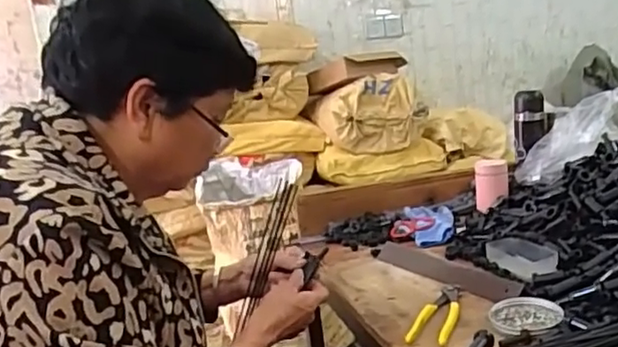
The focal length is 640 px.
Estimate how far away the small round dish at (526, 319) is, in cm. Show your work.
Opposite edges: (488, 321), (563, 310)
Physical size parallel to the image plane: about 9.7 cm
Size in pixels = sqrt((563 - 488)^2 + (321 - 310)^2) = 76 px
Depth = focal length * physical size / size in pixels = 640 * 9.7 / 76 = 81.7 cm
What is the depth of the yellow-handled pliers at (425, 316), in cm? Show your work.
Opposite edges: (449, 286), (413, 342)
Physical size parallel to the image plane: about 9.0 cm
Size in pixels = sqrt((449 - 413)^2 + (342 - 286)^2) = 67 px
Depth = focal length * physical size / size in pixels = 640 * 9.0 / 67 = 86.0 cm
